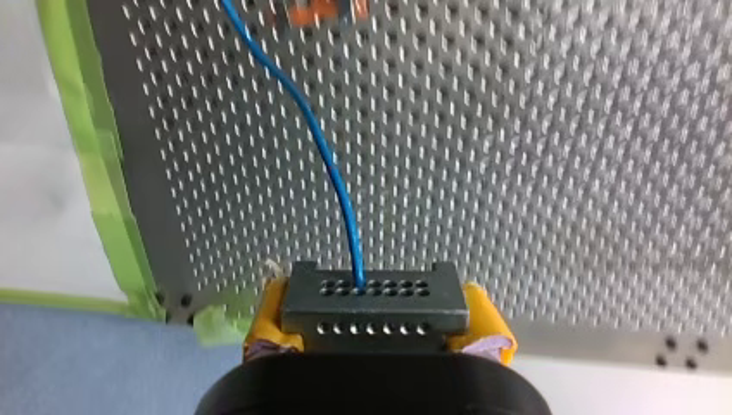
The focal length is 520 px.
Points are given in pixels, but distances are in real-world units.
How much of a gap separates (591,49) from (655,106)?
2.61 inches

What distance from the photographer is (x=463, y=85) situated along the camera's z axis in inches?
14.95

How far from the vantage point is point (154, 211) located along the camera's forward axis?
48.8cm

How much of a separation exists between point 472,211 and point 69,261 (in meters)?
0.419

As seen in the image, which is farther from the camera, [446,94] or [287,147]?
[287,147]

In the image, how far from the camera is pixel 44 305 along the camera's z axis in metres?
0.609

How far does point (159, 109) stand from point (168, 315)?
0.253 metres

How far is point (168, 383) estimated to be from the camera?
0.681m

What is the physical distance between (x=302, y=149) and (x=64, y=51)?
19.4 cm

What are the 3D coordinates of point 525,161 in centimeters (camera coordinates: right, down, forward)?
(12.5, -4.8, 41.2)

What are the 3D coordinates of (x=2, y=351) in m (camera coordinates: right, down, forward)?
(-0.469, 0.166, 0.666)

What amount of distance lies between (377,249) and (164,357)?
350 millimetres

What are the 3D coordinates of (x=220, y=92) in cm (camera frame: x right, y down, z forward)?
(-11.5, -10.1, 40.6)

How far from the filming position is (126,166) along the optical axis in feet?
1.507

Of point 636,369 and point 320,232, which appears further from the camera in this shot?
point 636,369

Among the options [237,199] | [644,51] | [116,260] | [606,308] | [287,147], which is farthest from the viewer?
[116,260]

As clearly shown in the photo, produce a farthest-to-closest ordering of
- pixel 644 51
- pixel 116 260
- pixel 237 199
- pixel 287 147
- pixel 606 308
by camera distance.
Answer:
pixel 116 260 → pixel 606 308 → pixel 237 199 → pixel 287 147 → pixel 644 51

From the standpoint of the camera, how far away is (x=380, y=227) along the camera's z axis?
467mm

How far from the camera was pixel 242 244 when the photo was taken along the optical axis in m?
0.500

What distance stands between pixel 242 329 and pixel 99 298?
0.544 ft

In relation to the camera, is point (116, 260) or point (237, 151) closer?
point (237, 151)

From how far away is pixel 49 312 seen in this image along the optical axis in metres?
0.626

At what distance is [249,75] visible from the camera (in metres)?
0.393
